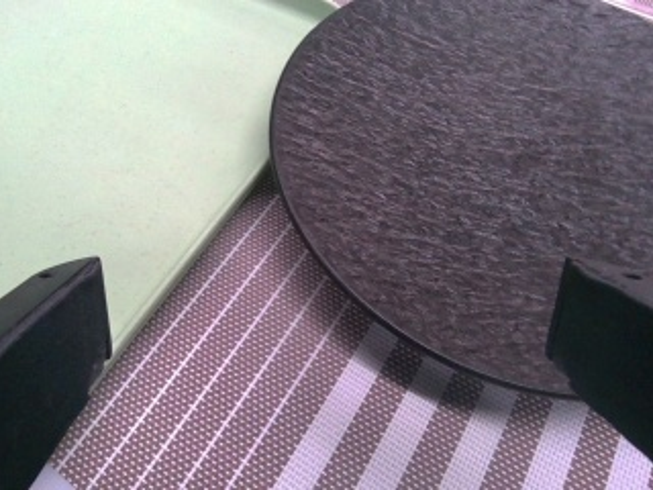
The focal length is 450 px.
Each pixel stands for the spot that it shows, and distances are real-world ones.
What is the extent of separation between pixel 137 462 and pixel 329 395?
0.228 ft

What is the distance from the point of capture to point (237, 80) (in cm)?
22.9

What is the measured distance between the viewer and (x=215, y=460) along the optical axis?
147mm

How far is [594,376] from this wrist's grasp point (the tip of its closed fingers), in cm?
6.0

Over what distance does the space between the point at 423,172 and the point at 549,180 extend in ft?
0.181

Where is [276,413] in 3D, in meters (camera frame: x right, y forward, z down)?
(-0.018, 0.156, 0.060)

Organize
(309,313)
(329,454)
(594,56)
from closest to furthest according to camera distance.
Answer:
(329,454) < (309,313) < (594,56)

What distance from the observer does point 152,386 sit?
156mm

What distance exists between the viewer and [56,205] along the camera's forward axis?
187 millimetres

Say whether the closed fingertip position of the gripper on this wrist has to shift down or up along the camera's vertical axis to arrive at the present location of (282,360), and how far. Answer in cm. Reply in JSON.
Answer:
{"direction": "down", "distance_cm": 3.7}

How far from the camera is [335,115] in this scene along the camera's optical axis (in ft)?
0.637

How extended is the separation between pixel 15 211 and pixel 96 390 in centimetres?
9.2

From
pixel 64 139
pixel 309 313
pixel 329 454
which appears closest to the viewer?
pixel 329 454

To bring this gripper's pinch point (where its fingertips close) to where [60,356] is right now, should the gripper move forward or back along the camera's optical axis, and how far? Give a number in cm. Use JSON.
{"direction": "back", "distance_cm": 4.4}

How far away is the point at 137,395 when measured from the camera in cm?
15.4

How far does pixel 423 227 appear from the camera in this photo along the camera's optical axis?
17.7 cm

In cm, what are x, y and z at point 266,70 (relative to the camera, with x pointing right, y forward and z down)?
(-3.2, 23.3, -9.3)

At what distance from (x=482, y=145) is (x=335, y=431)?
5.32 inches

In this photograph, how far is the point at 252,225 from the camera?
19.0 centimetres

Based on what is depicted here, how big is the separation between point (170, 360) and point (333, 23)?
0.169 metres

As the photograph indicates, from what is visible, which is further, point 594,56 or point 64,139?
point 594,56

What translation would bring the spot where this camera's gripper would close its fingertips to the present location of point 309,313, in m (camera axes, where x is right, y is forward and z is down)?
(-0.005, 0.062, 0.020)

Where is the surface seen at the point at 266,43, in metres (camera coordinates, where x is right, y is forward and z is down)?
(-0.033, 0.241, -0.110)

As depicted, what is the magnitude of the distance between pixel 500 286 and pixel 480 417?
0.156 feet

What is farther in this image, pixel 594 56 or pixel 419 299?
pixel 594 56

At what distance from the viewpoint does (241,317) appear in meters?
0.171

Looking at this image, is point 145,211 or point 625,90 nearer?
point 145,211
